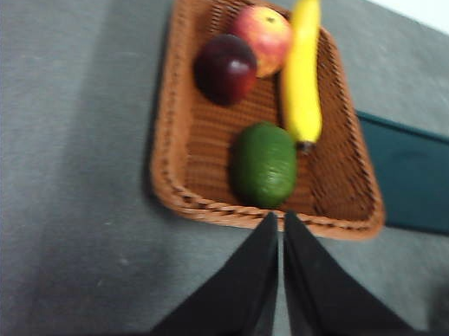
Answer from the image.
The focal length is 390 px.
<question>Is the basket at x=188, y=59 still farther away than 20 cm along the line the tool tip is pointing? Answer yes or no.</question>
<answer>Yes</answer>
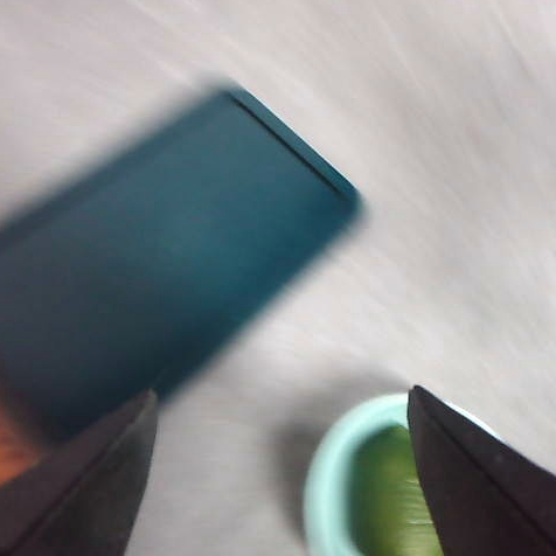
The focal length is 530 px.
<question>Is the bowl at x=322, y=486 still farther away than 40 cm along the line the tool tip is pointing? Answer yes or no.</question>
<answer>No</answer>
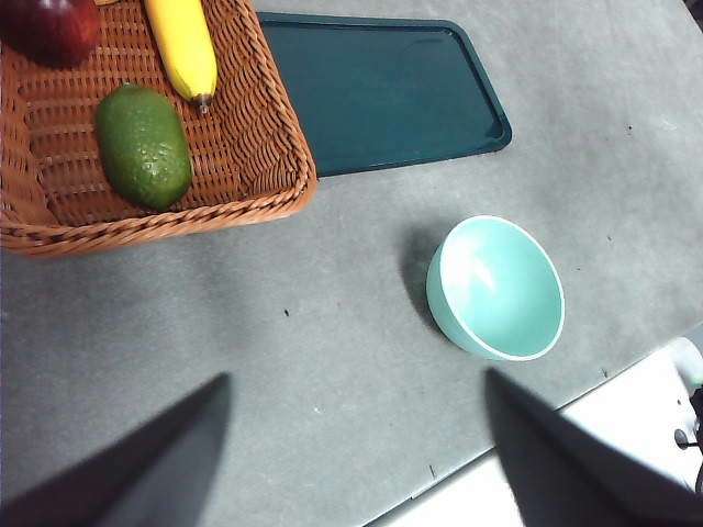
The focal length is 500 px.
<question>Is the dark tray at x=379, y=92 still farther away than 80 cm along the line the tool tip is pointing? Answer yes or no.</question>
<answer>No</answer>
